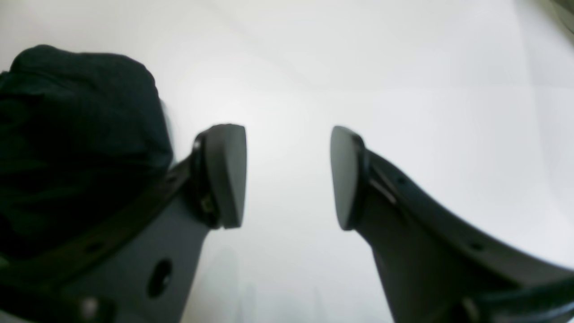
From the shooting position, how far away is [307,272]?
6.92 inches

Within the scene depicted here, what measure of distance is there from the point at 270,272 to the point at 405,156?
0.155 metres

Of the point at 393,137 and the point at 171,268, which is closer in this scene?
the point at 171,268

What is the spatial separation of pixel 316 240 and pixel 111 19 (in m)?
0.324

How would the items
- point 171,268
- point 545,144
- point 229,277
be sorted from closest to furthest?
point 171,268 < point 229,277 < point 545,144

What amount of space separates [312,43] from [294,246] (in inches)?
8.75

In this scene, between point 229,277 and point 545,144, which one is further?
point 545,144

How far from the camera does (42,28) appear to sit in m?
0.263

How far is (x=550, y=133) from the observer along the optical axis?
0.248 meters

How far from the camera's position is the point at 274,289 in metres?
0.169

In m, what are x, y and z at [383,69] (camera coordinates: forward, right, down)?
(0.271, 0.106, -0.102)

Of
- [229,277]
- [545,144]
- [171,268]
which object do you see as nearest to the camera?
[171,268]

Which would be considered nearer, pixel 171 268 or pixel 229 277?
pixel 171 268

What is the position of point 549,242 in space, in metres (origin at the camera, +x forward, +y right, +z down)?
(0.197, 0.214, 0.066)

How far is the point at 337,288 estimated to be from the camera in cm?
17.2

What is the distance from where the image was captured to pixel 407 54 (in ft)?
0.935

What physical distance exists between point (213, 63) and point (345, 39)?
0.155 meters

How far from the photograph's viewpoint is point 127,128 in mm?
182

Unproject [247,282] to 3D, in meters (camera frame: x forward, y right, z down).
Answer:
(0.170, -0.028, 0.084)

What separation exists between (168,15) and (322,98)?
0.207 meters

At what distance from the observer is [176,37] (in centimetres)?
26.9

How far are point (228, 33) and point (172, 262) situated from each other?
0.273 meters

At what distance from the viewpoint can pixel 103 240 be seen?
55mm
